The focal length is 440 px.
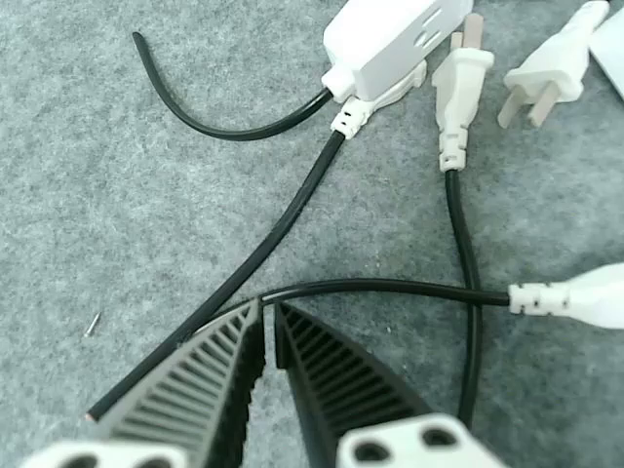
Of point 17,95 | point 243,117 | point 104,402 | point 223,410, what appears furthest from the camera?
point 17,95

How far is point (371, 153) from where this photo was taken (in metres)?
0.165

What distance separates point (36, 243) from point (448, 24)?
182 mm

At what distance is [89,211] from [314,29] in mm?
121

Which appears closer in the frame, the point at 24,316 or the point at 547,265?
the point at 547,265

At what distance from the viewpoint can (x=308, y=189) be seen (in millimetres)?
164

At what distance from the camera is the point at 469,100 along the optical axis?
0.146 meters

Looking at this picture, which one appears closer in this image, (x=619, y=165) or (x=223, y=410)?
(x=223, y=410)

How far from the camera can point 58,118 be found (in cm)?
20.2

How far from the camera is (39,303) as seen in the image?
17.9 cm

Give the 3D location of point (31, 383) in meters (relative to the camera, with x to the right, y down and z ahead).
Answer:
(-0.108, 0.058, 0.171)

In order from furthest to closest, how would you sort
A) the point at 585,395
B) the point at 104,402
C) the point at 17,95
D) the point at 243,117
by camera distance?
the point at 17,95 → the point at 243,117 → the point at 104,402 → the point at 585,395

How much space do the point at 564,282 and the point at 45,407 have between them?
0.187 m

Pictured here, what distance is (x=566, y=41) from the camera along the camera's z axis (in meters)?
0.145

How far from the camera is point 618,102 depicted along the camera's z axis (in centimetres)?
15.1

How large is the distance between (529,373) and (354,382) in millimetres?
74

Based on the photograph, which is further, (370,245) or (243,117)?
(243,117)

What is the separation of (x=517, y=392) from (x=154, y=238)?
0.458 ft

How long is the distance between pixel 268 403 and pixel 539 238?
0.106 metres

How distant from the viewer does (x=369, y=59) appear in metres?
0.135

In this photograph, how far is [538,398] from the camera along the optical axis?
0.134 meters

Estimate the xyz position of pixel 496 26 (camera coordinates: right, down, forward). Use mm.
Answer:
(71, -79, 168)

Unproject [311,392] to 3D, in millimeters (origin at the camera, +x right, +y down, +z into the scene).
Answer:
(0, 32, 90)
